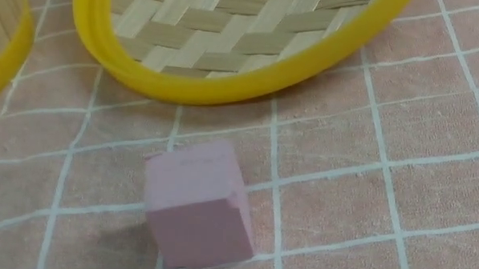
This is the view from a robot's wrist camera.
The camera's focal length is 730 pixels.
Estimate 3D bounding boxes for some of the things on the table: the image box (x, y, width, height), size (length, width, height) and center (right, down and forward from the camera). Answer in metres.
pink cube: [144, 140, 110, 128]; [0.036, 0.032, 0.035]; [-0.013, 0.030, 0.285] m

